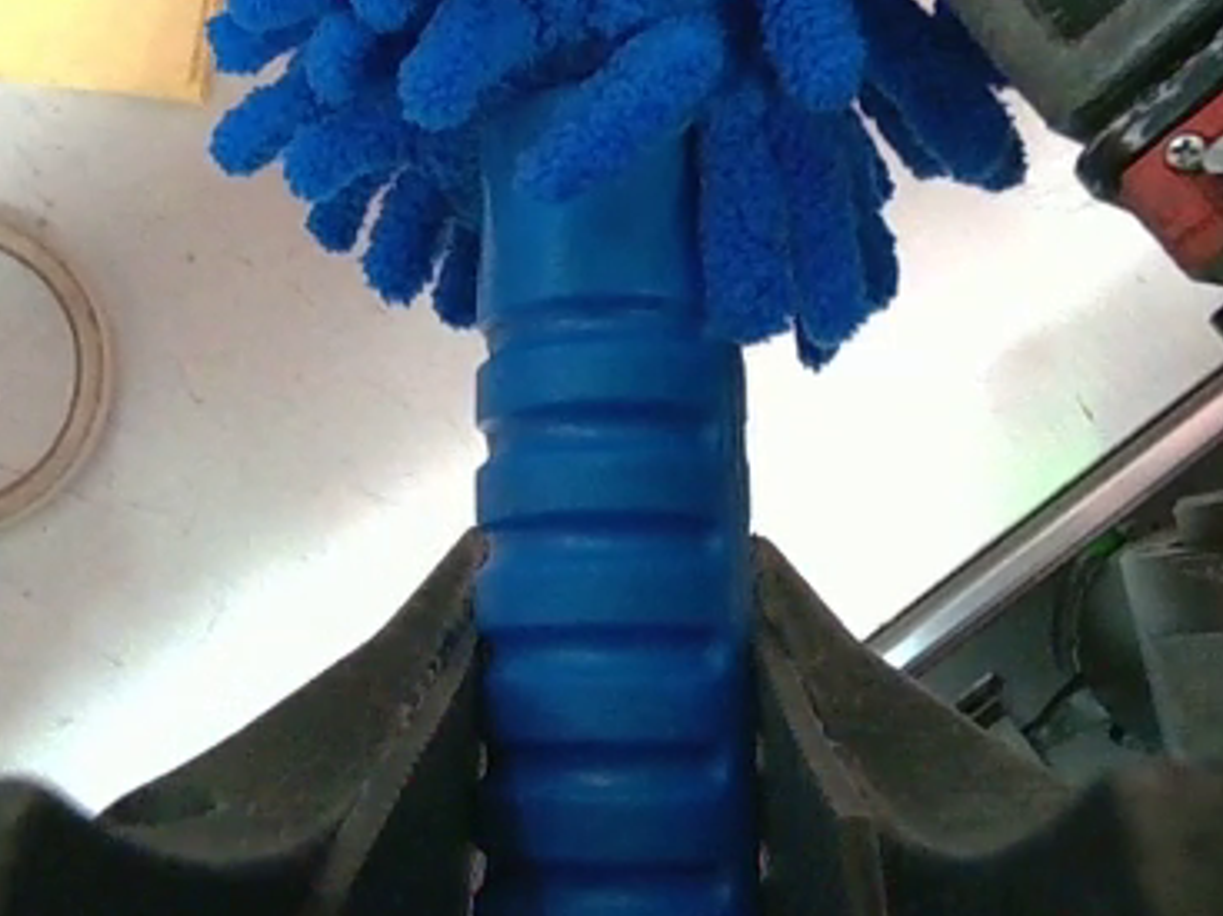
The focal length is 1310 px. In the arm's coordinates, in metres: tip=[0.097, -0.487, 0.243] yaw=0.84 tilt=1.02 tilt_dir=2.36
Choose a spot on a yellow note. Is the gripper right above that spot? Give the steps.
Yellow note: pixel (91, 4)
Where the gripper would land: (615, 558)
Error right in the image ≈ -0.140 m
Error up in the image ≈ 0.168 m
Image right, in the arm's axes = (cos(yaw), sin(yaw)) = (cos(0.84), sin(0.84)) = (0.667, 0.745)
Image up, in the arm's axes = (-sin(yaw), cos(yaw)) = (-0.745, 0.667)
Move = error right · image right + error up · image up = -0.140 · (0.667, 0.745) + 0.168 · (-0.745, 0.667) = (-0.219, 0.008) m
Goal = tip + move = (0.097, -0.487) + (-0.219, 0.008) = (-0.122, -0.479) m
Length of the move = √((-0.219)² + 0.008²) = 0.219 m
Lined up (within 0.02 m)? 0.219 ≥ 0.02, so no
